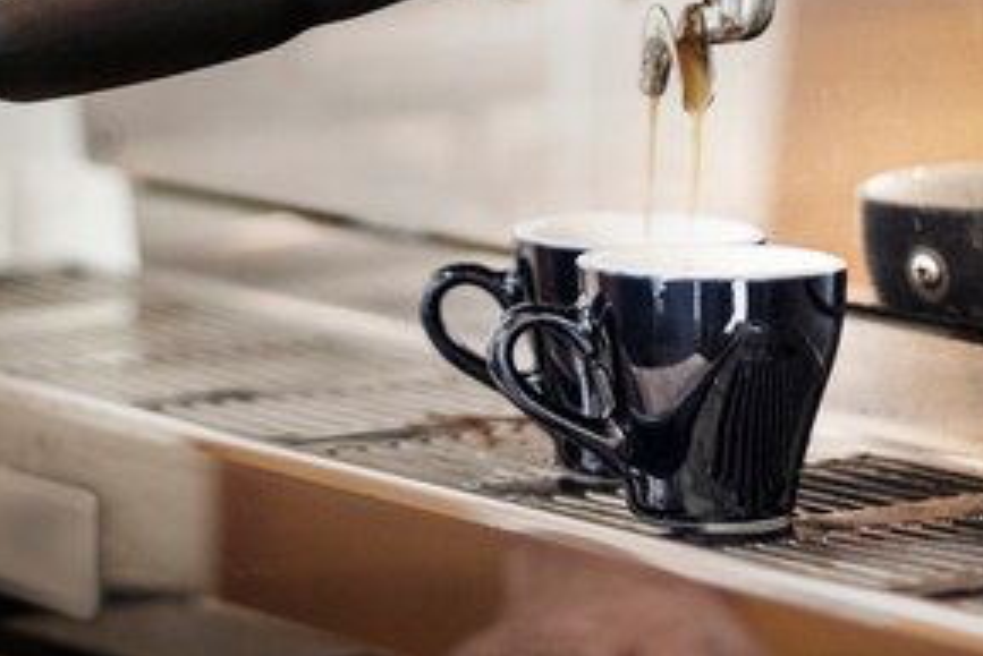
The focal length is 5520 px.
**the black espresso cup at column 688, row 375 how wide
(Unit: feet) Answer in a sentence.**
The real width of the black espresso cup at column 688, row 375 is roughly 0.3 ft.

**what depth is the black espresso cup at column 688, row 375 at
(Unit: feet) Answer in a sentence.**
The z-distance from the camera to the black espresso cup at column 688, row 375 is 4.5 ft.

